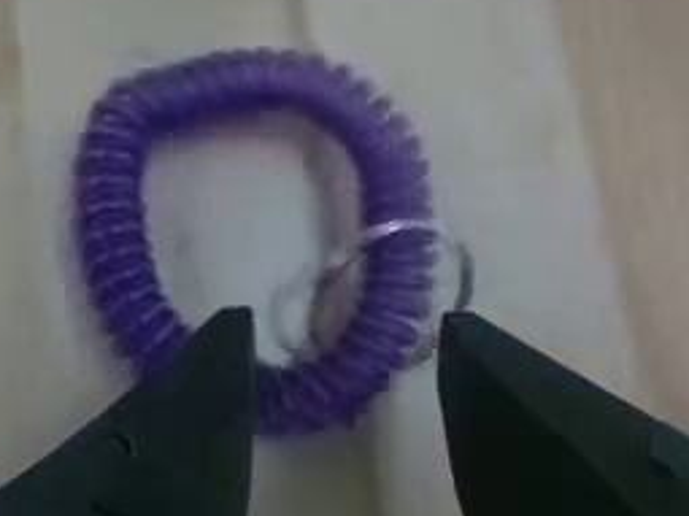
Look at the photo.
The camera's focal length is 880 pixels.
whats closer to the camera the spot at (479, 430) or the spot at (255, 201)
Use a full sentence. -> In the comparison between the spot at (479, 430) and the spot at (255, 201), the closer to the camera is the spot at (479, 430).
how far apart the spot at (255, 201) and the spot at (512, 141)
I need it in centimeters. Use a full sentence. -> The distance from the spot at (255, 201) to the spot at (512, 141) is 4.3 centimetres.
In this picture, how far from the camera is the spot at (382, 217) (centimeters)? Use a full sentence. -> The spot at (382, 217) sits 12.4 centimetres from the camera.
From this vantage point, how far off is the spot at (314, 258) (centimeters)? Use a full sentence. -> The camera sees the spot at (314, 258) at a depth of 12.6 centimetres.
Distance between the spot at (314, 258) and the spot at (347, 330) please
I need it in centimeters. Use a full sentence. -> The distance from the spot at (314, 258) to the spot at (347, 330) is 1.2 centimetres.
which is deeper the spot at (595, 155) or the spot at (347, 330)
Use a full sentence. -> Comparing how far the spot at (595, 155) and the spot at (347, 330) are from the camera, the farther is the spot at (595, 155).
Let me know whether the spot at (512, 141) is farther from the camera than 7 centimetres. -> Yes.
